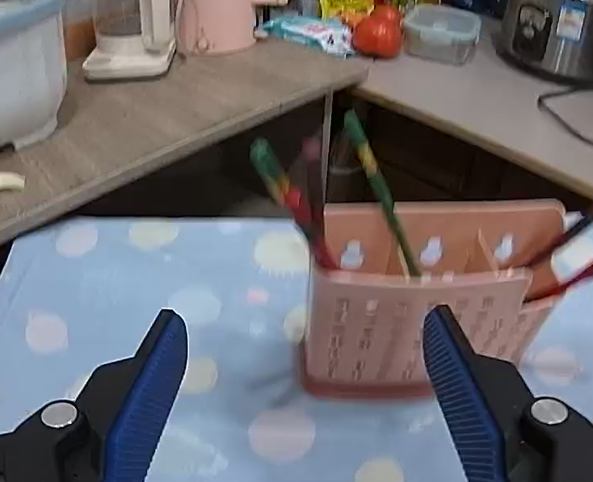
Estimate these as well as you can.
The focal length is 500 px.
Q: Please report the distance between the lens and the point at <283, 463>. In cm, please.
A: around 33.9 cm
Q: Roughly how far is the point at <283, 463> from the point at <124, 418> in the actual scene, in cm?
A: around 29.0 cm
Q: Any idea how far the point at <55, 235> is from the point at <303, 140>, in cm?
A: around 52.6 cm
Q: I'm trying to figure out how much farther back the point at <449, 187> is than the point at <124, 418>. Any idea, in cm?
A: around 80.9 cm
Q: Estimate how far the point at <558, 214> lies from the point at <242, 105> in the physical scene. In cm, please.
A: around 44.6 cm
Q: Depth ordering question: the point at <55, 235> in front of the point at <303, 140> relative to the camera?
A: yes
